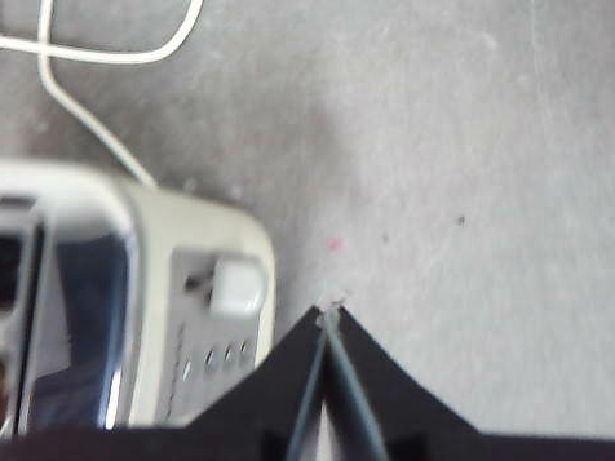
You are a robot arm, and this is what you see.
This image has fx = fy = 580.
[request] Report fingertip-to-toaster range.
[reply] The distance separating the toaster from the fingertips is 15.7 cm.
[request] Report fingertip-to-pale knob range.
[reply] The distance separating the pale knob from the fingertips is 17.6 cm.
